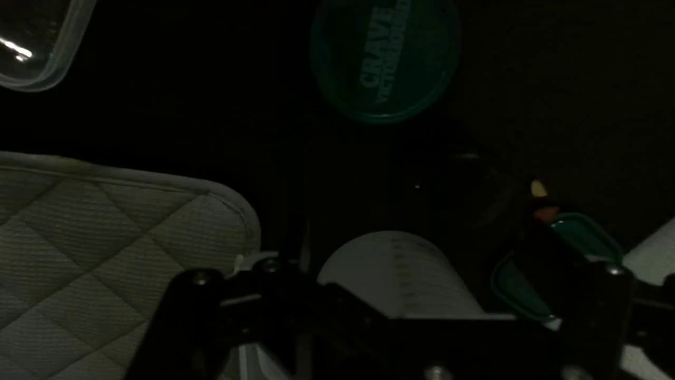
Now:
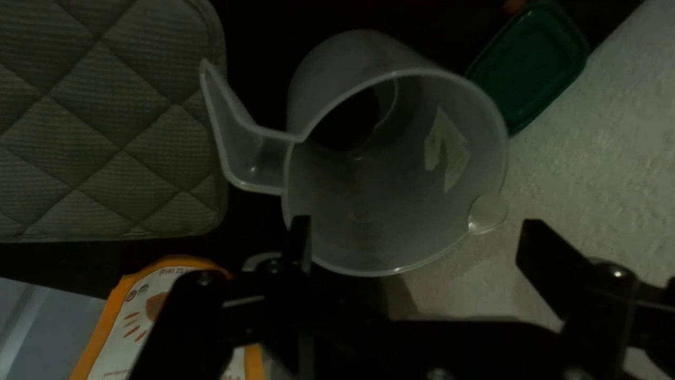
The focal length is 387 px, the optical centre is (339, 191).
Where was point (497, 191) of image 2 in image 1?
out of view
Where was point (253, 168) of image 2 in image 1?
out of view
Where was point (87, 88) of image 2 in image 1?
[126, 270]
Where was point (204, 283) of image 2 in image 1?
on the gripper
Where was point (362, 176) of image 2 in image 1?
hidden
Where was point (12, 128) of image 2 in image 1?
[51, 298]
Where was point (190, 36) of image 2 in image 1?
[229, 234]
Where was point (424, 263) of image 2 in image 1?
out of view
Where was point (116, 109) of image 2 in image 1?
[149, 288]
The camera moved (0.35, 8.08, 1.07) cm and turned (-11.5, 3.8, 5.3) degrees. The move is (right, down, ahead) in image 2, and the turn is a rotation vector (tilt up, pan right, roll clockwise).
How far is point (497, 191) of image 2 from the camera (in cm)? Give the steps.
Match in image 1: out of view, so can't triangulate
Estimated depth ~ 23.7 cm
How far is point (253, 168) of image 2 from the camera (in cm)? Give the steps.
Match in image 1: out of view, so can't triangulate
Estimated depth ~ 20.4 cm
